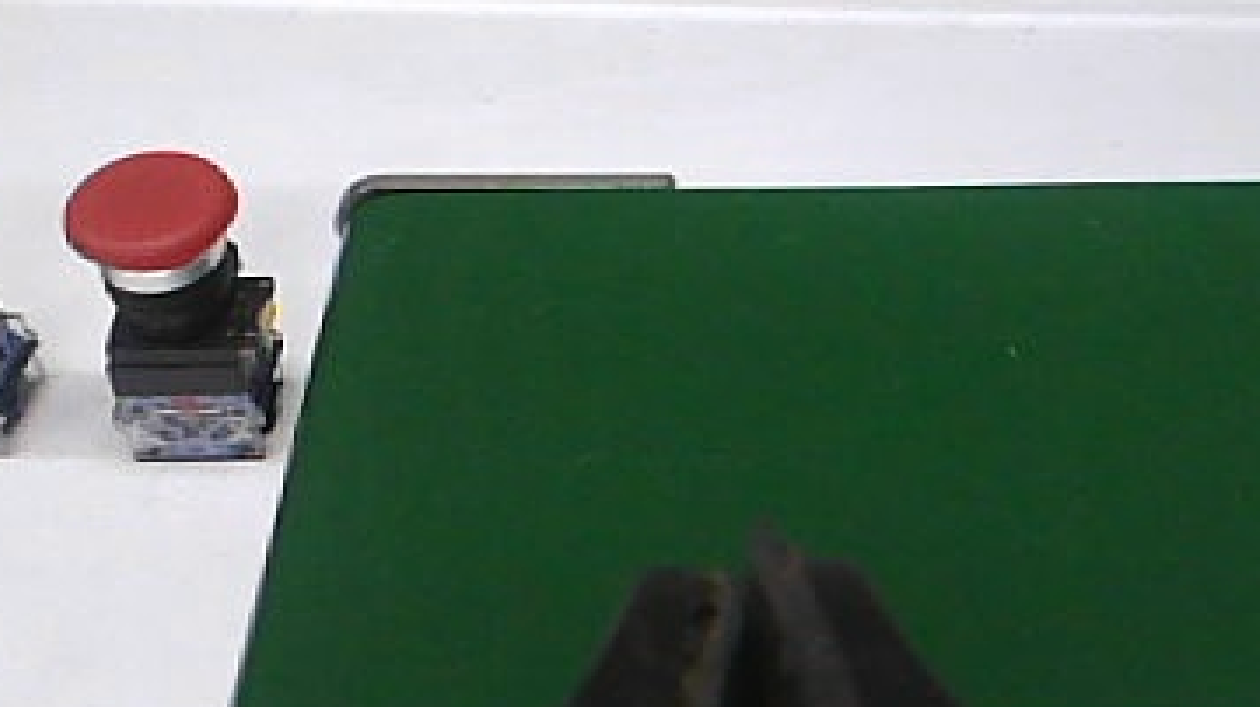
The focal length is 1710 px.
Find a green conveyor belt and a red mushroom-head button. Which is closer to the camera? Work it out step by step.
Green conveyor belt: at (1177, 456), depth ≈ 34.7 cm
Red mushroom-head button: at (152, 211), depth ≈ 39.3 cm
Comparison: 34.7 < 39.3
Closer: green conveyor belt
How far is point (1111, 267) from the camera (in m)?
0.387
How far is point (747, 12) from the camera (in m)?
0.583
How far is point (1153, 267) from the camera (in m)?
0.387
